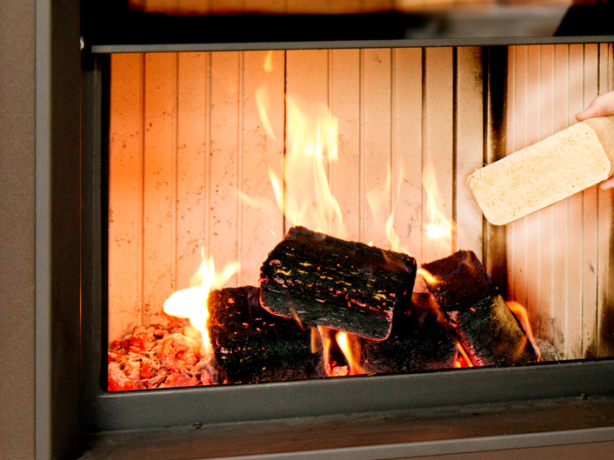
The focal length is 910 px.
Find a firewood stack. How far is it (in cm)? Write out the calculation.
Position in the image: (359, 313)
Edge pixels: (210, 313), (513, 316)
Size in the image = √((513 - 210)² + (316 - 313)²) = 303 px
True size ≈ 31.1 cm
Depth = focal length × true size / size in the image = 910 × 31.1 / 303 = 93.4 cm
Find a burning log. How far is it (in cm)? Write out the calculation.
Position in the image: (337, 283)
Edge pixels: (260, 270), (410, 295)
Size in the image = √((410 - 260)² + (295 - 270)²) = 152 px
True size ≈ 15.4 cm
Depth = focal length × true size / size in the image = 910 × 15.4 / 152 = 92.2 cm
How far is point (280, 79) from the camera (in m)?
0.99
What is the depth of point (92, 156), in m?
0.85
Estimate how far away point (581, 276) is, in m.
1.01
